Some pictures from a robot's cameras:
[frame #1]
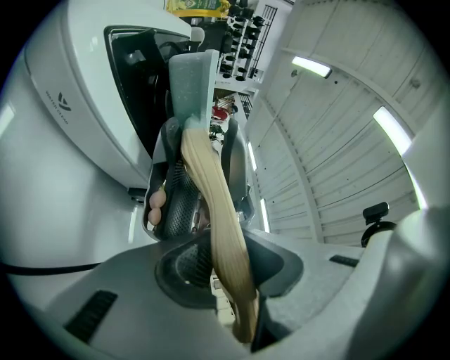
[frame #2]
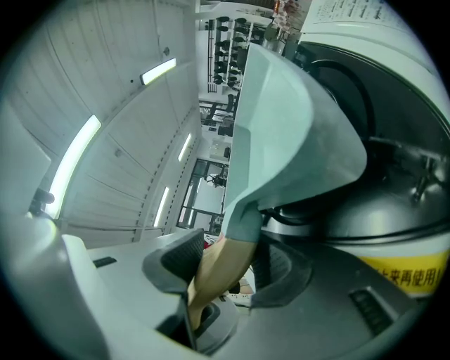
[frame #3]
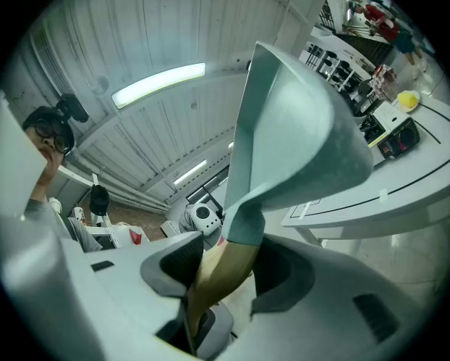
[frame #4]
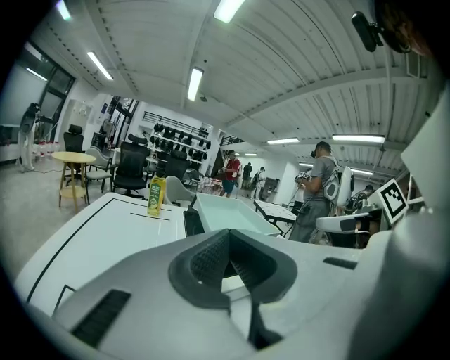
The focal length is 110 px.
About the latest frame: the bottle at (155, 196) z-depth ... 0.30 meters.
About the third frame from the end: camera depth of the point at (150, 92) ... 1.52 meters.
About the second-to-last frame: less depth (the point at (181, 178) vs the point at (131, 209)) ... The point at (131, 209).
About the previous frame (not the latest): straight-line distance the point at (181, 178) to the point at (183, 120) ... 1.45 meters.
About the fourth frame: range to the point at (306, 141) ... 2.86 meters.
